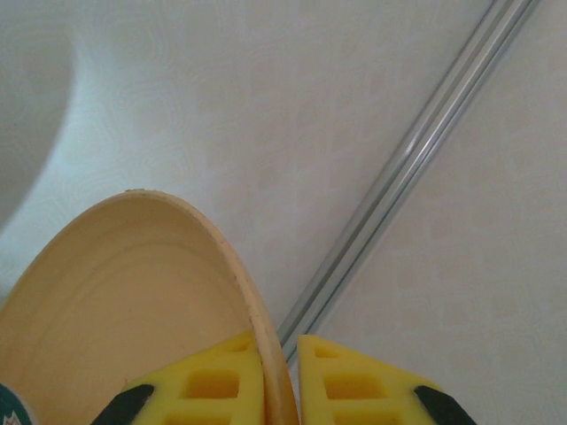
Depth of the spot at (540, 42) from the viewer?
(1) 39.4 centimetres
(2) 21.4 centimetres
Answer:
(1) 39.4 centimetres
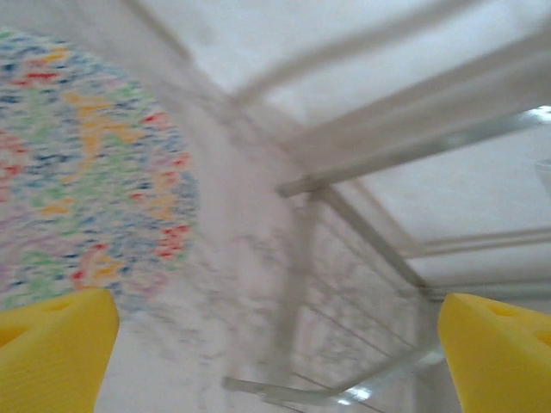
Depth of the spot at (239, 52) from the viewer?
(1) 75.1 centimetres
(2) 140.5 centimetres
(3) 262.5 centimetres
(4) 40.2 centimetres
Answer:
(4) 40.2 centimetres
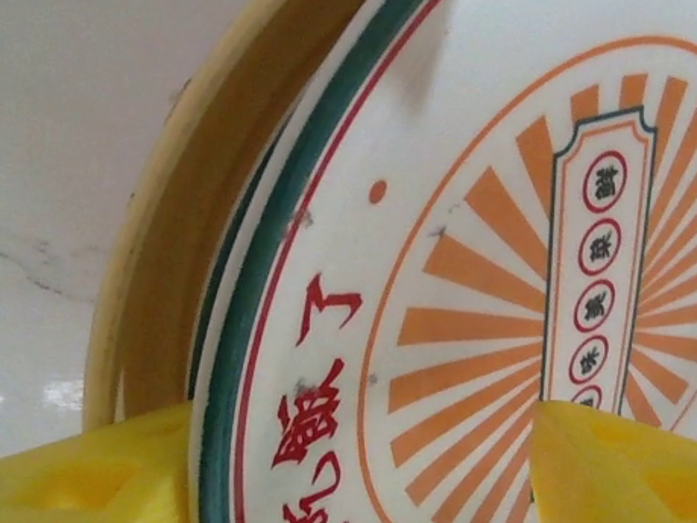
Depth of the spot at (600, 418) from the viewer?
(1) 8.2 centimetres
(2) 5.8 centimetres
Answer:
(1) 8.2 centimetres
